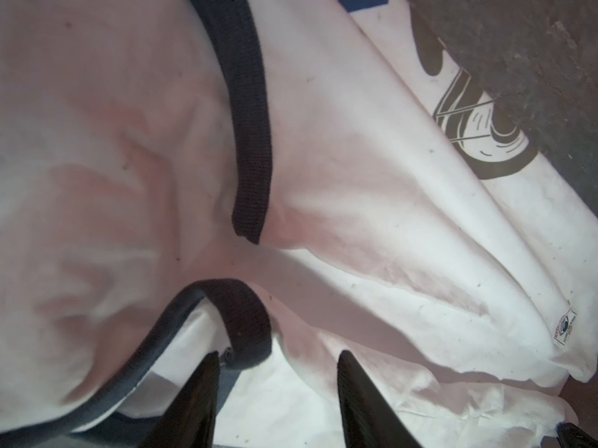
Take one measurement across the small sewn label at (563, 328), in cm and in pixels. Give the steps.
True size ≈ 3.6 cm
Opposite edges: (557, 342), (573, 311)
Size in the image = √((573 - 557)² + (342 - 311)²) = 35 px
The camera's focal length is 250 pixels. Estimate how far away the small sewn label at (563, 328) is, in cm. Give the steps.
Depth = focal length · true size / size in the image = 250 · 3.6 / 35 = 25.7 cm
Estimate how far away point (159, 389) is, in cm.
13.5
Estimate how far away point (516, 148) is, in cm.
19.0
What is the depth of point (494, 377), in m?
0.24
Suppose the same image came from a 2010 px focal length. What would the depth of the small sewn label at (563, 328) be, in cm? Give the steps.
Depth = focal length · true size / size in the image = 2010 · 3.6 / 35 = 206.7 cm
